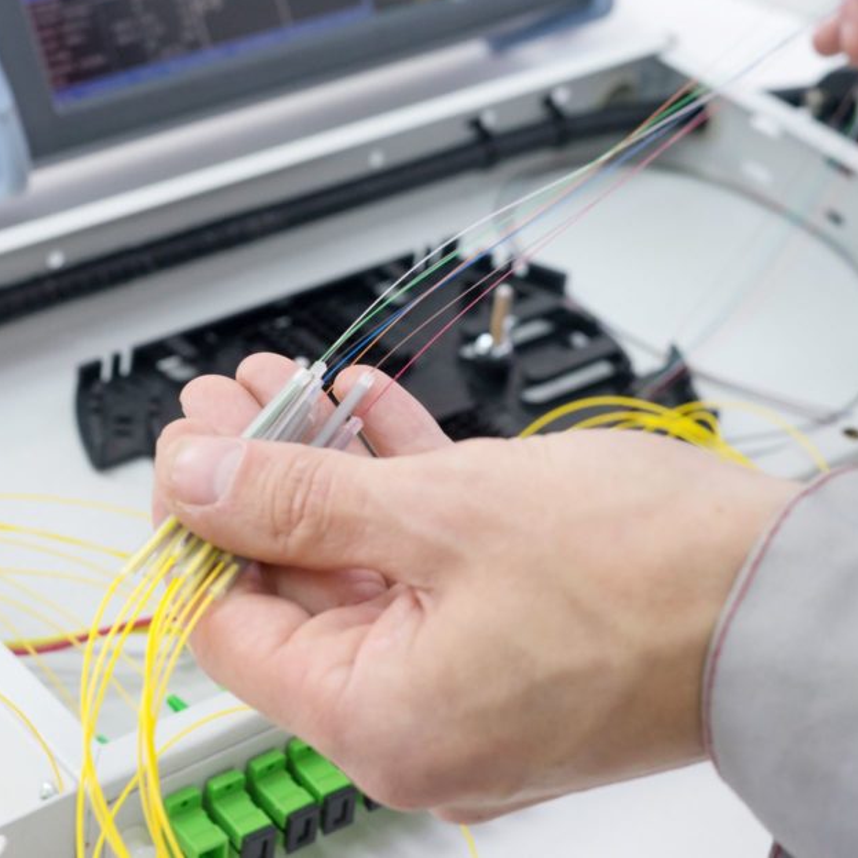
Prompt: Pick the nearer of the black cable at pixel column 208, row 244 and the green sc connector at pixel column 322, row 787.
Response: The green sc connector.

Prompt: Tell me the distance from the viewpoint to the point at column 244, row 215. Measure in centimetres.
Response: 90.0 cm.

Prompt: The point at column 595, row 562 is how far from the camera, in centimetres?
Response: 55.2 cm.

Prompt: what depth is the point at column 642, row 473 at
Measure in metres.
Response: 0.563 m.

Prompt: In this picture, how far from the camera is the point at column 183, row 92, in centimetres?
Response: 95.9 cm.

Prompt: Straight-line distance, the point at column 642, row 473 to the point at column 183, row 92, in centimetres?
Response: 44.4 cm.

